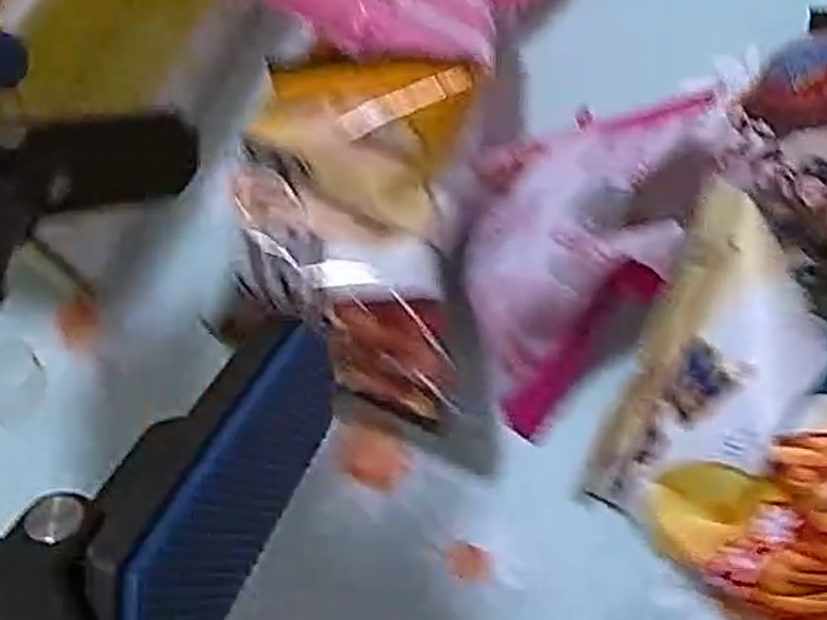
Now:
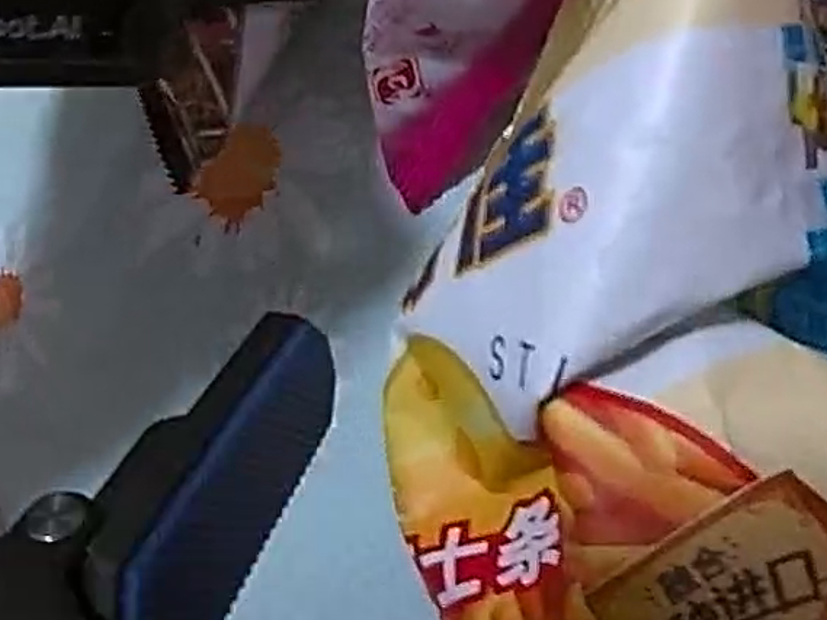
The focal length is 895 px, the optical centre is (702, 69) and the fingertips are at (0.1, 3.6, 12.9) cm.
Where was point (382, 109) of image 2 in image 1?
[505, 381]
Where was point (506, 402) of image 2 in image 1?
[746, 462]
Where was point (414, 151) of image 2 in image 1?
[533, 400]
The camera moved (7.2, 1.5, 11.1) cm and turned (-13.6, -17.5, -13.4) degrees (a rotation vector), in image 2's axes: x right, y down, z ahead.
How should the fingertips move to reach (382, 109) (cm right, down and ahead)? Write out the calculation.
Same point in image 1: (505, 381)
Lens distortion: large, but it has little effect on this depth
Without the rotation = (505, 381) rotated by (13.6, 17.5, 13.4) degrees = (745, 134)
Disparity in x = 745 - 382 = 363 px
Pixels from centre = 745 - 702 = 43 px
Depth = (focal length × move right - pixels from centre × move ahead) / disparity = (895 × 7.2 - 43 × 11.1) / 363 = (6444 - 477.3) / 363 = 5966.7 / 363 = 16.4 cm
Right of the camera ≈ -6.1 cm
Down from the camera ≈ 0.8 cm
Offset = (right, down, depth) - fingertips = (-6.1, 0.8, 16.4) - (0.1, 3.6, 12.9) = (-6.2, -2.8, 3.5) cm
Between the fingers? no
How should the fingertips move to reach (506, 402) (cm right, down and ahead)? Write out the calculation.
Same point in image 1: (746, 462)
Lens distortion: large, but it has little effect on this depth
Without the rotation = (746, 462) rotated by (13.6, 17.5, 13.4) degrees = (949, 272)
Disparity in x = 949 - 506 = 443 px
Pixels from centre = 949 - 702 = 247 px
Depth = (focal length × move right - pixels from centre × move ahead) / disparity = (895 × 7.2 - 247 × 11.1) / 443 = (6444 - 2741.7) / 443 = 3702.3 / 443 = 8.4 cm
Right of the camera ≈ -2.0 cm
Down from the camera ≈ 3.3 cm
Offset = (right, down, depth) - fingertips = (-2.0, 3.3, 8.4) - (0.1, 3.6, 12.9) = (-2.1, -0.3, -4.5) cm
Between the fingers? maybe
